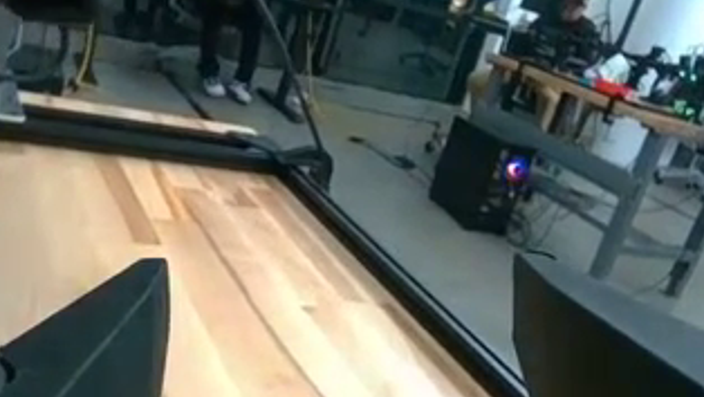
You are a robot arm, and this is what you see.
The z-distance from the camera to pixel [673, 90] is 3.45 metres.
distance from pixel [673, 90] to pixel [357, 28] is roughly 2.33 metres
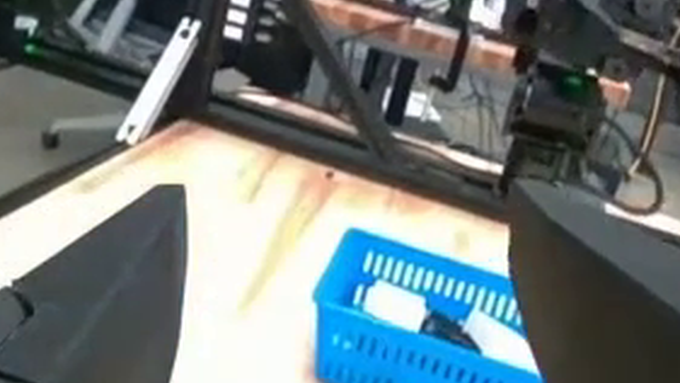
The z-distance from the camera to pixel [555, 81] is 0.72 metres.
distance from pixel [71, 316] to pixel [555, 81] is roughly 0.70 metres
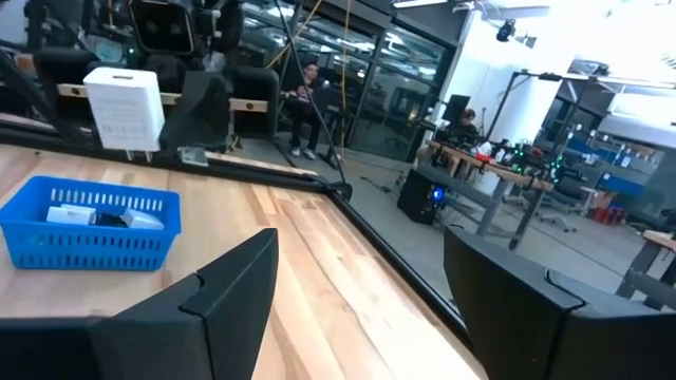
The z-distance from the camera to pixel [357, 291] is 0.48 metres.
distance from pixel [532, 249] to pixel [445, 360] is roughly 3.56 metres
